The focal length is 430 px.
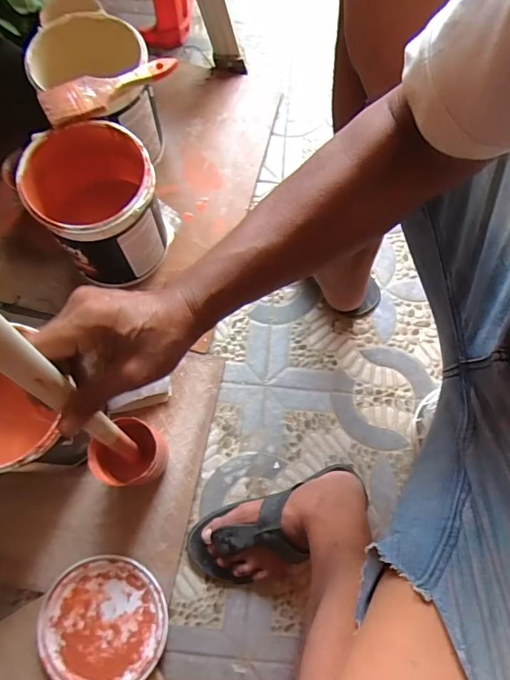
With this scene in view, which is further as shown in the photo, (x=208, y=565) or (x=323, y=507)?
(x=208, y=565)

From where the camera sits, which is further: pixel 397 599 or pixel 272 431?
pixel 272 431

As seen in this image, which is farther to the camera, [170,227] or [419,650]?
[170,227]

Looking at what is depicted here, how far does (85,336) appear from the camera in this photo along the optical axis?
288mm

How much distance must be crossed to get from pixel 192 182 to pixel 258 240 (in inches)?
21.13

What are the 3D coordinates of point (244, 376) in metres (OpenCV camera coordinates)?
(-0.017, 0.062, 0.720)

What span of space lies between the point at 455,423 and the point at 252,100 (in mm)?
755

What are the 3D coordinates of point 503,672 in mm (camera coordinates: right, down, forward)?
(156, 209, 266)

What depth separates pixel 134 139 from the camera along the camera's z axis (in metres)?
0.632

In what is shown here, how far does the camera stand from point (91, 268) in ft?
2.276

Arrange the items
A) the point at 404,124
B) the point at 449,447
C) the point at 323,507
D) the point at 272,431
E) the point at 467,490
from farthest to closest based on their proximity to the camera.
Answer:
1. the point at 272,431
2. the point at 323,507
3. the point at 449,447
4. the point at 467,490
5. the point at 404,124

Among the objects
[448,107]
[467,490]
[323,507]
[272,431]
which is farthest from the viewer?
[272,431]

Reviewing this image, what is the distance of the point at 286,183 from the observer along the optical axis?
0.359m

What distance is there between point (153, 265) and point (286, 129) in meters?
0.400

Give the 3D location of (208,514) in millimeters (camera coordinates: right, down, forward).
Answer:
(-71, 266, 649)

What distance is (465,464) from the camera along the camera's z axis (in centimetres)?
37.6

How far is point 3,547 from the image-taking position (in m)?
0.617

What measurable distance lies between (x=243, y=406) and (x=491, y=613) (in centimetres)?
46.1

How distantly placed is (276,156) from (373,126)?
21.59 inches

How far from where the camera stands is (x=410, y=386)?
0.730 meters

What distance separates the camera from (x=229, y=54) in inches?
34.70

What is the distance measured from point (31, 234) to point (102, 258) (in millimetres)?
242

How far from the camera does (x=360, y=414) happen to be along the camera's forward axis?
71.2 centimetres
